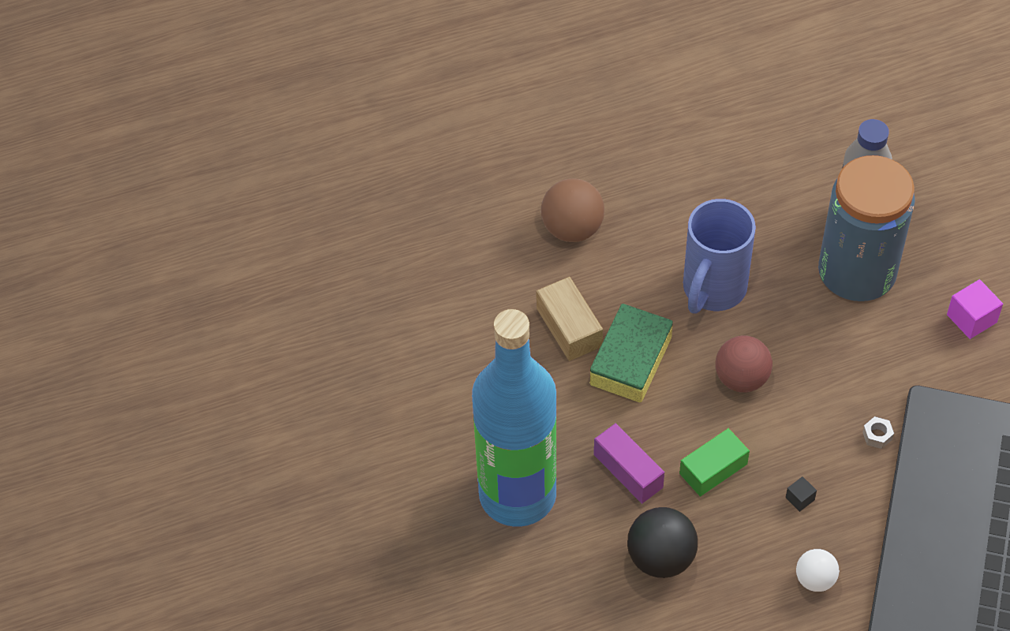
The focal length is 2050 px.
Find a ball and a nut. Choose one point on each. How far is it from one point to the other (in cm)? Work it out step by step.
Ball: at (662, 542), depth ≈ 190.1 cm
Nut: at (879, 426), depth ≈ 202.9 cm
Difference across the image ≈ 24.6 cm
Depth difference = 202.9 - 190.1 = 12.8 cm
Distance = √(difference across the image² + depth difference²) = √(24.6² + 12.8²) = 27.7 cm
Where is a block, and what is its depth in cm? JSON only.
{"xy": [801, 494], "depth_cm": 197.3}
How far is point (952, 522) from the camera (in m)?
1.96
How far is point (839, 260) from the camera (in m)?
2.07
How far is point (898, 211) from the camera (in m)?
2.00
